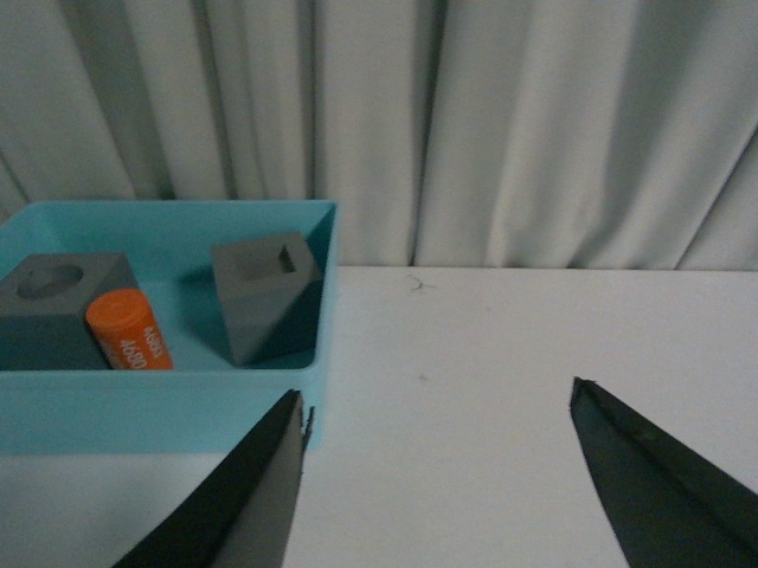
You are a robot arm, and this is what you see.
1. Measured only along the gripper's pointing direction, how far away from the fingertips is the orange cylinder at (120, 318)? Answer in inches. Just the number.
9.2
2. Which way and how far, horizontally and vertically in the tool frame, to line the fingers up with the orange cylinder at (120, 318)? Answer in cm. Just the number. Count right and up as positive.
-21.4, -13.6
